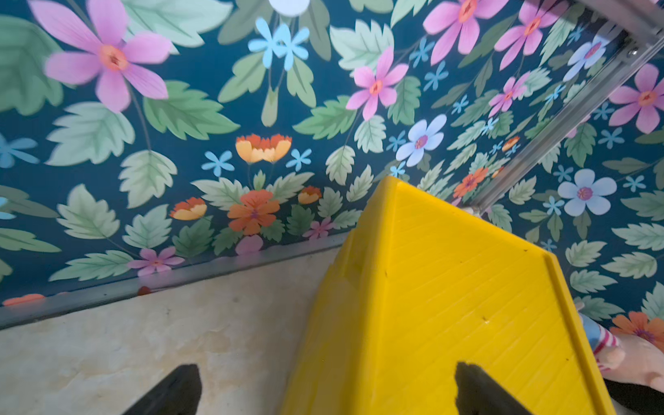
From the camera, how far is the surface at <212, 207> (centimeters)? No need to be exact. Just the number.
33
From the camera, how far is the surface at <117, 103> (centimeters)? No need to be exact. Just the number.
21
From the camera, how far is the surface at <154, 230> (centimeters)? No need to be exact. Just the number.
31
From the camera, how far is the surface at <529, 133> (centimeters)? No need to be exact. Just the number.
57
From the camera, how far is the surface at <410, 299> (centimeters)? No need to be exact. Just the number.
18
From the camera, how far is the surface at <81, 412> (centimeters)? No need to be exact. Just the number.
25
